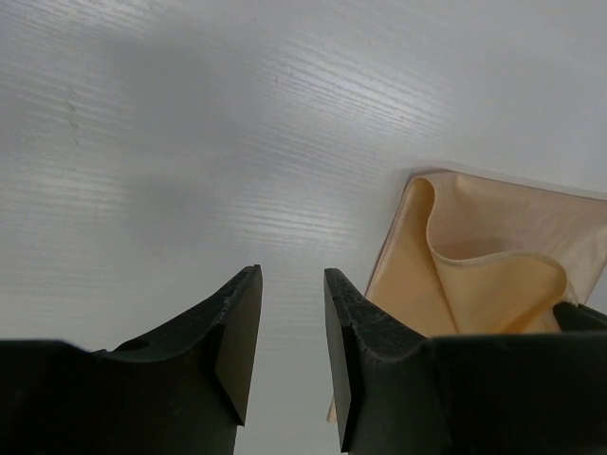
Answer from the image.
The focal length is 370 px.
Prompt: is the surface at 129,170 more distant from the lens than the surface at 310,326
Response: No

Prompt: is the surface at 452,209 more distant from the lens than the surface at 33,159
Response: Yes

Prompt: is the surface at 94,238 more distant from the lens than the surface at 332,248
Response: No

